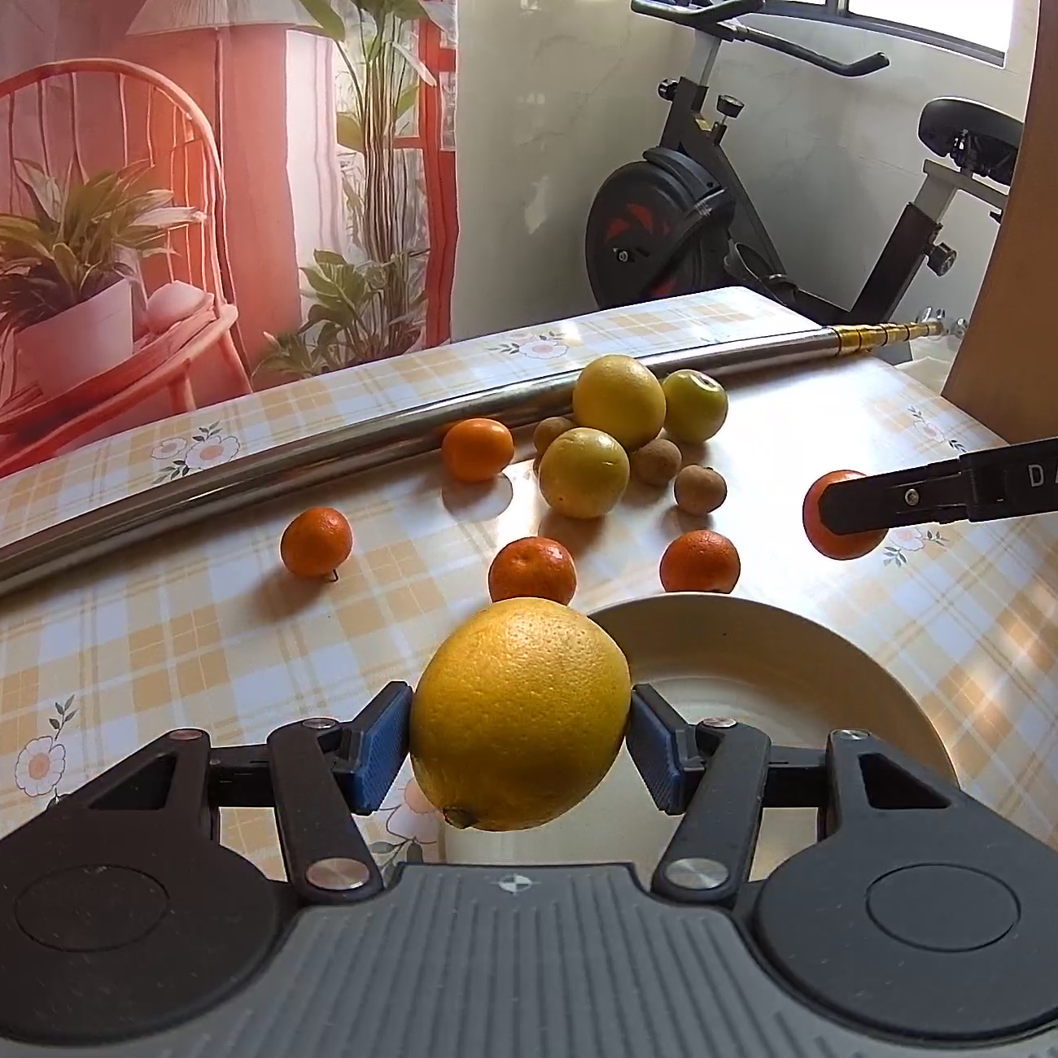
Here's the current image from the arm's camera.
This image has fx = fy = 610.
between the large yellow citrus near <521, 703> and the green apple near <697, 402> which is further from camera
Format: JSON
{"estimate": "green apple"}
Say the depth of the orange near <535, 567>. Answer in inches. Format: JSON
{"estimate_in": 10.0}
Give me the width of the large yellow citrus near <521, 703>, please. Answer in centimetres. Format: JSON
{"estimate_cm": 4.6}
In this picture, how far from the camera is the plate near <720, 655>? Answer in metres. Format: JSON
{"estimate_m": 0.243}
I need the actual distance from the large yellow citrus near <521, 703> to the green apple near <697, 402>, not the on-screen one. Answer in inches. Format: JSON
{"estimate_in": 11.1}
